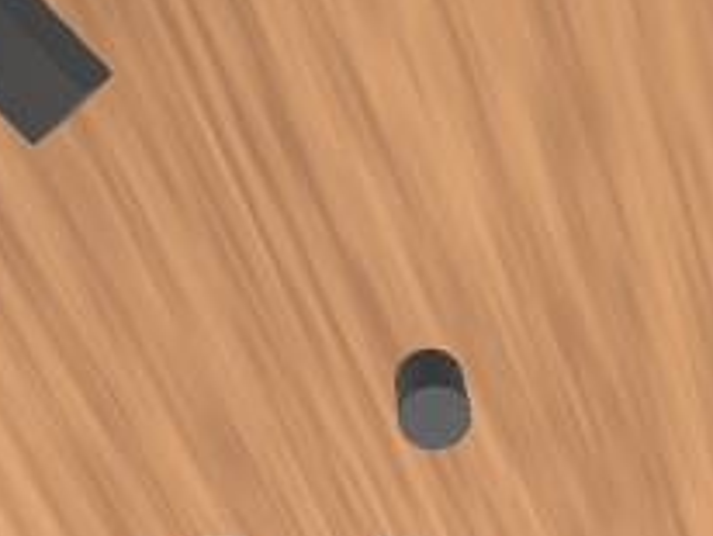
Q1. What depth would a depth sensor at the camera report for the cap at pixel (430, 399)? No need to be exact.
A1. 10in

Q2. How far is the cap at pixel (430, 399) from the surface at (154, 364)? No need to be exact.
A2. 3in

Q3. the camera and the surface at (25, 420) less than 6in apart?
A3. nope

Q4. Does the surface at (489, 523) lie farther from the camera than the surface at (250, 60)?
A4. yep

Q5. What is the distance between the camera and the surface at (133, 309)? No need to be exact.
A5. 11in

